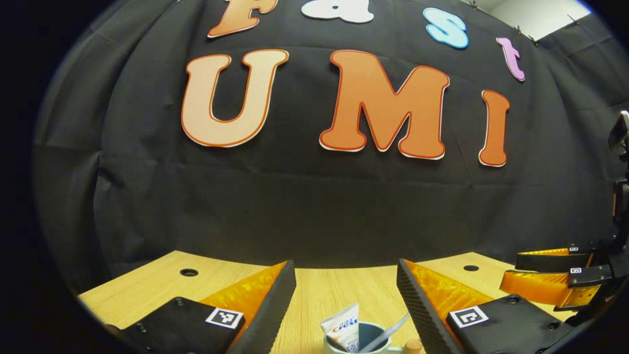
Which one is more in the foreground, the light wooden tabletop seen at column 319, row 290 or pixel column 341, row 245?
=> The light wooden tabletop seen at column 319, row 290.
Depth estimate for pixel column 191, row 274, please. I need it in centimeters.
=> 47.6 centimeters.
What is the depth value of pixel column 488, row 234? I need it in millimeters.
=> 638 millimeters.
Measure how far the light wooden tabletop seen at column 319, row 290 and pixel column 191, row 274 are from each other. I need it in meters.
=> 0.370 meters.
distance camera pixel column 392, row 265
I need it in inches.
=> 25.4 inches.
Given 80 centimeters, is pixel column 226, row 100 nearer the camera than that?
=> Yes.
